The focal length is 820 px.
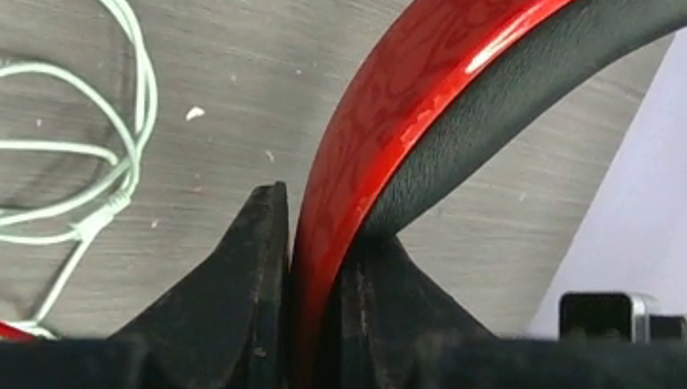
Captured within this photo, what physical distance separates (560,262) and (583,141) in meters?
0.15

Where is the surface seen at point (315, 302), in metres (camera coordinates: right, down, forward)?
(-0.003, 0.013, 0.103)

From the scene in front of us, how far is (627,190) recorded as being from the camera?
2.717 ft

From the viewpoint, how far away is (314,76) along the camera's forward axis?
1.515 feet

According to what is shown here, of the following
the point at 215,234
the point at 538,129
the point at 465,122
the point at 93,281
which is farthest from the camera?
the point at 538,129

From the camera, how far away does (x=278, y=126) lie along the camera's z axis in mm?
461

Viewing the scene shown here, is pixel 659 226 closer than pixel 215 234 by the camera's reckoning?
No

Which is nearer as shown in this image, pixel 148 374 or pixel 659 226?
pixel 148 374

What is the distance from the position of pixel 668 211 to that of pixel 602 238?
71 millimetres

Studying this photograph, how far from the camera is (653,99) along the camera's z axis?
0.81 meters

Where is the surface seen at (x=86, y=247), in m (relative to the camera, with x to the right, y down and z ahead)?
(-0.128, 0.026, 0.408)

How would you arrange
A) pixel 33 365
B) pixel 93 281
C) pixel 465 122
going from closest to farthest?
pixel 33 365 < pixel 465 122 < pixel 93 281

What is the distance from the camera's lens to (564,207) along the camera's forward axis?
777mm

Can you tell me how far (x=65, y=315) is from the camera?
1.373 feet

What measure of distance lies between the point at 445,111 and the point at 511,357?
0.06 m

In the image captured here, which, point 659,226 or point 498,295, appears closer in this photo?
point 498,295

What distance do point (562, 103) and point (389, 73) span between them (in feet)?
1.99

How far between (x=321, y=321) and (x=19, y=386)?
6.9 cm

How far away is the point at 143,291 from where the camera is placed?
1.472 ft

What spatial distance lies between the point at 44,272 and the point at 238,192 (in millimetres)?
115

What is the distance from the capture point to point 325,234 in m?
0.10

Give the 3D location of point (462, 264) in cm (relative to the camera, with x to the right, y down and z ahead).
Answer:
(9.7, 5.6, 68.8)

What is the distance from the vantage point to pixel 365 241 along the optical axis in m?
0.10
